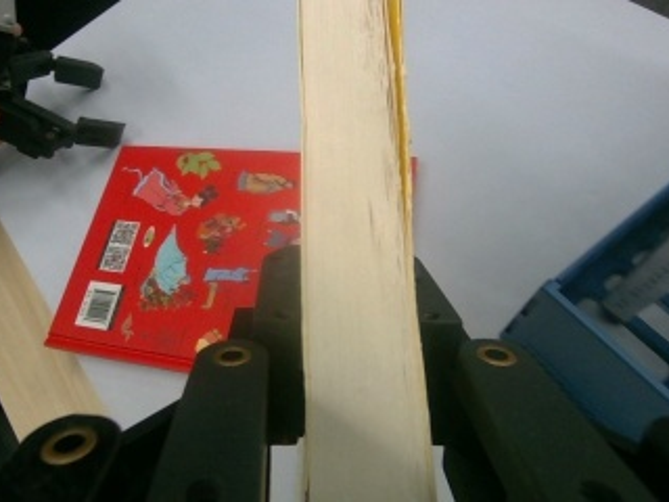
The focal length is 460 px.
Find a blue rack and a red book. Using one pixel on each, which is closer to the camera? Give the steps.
Blue rack: pixel (638, 367), depth ≈ 17.8 cm
Red book: pixel (197, 212), depth ≈ 34.5 cm
Compare the depths: 17.8 < 34.5
Answer: blue rack
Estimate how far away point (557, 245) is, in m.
0.293
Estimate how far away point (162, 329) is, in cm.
31.2
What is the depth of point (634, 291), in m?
0.237
